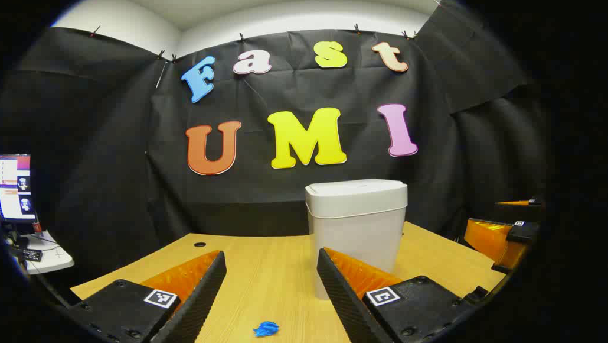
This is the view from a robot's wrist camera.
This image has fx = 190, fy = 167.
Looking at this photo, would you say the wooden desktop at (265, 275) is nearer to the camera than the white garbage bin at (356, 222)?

no

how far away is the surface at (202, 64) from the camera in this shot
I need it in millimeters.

785 mm

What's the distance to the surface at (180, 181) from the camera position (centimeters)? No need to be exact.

73 cm

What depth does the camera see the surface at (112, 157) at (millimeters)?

485 mm

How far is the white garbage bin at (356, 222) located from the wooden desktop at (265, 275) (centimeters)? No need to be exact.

32 cm

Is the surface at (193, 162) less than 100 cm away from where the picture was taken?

yes

